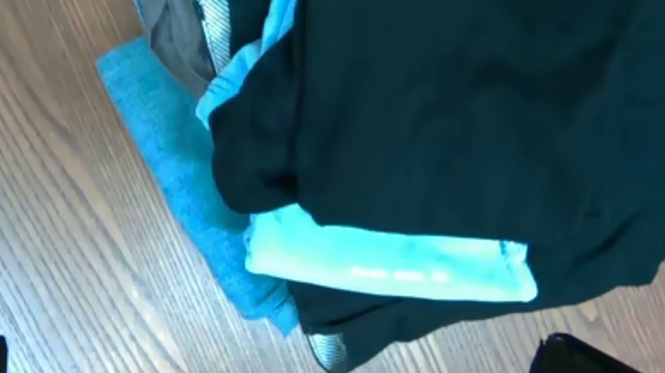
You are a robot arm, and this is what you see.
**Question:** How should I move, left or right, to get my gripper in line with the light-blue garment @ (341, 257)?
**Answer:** right

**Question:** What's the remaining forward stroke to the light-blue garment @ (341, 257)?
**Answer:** 15.5 centimetres

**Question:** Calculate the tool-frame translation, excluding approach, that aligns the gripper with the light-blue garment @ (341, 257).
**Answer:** right 3.5 centimetres, down 9.4 centimetres

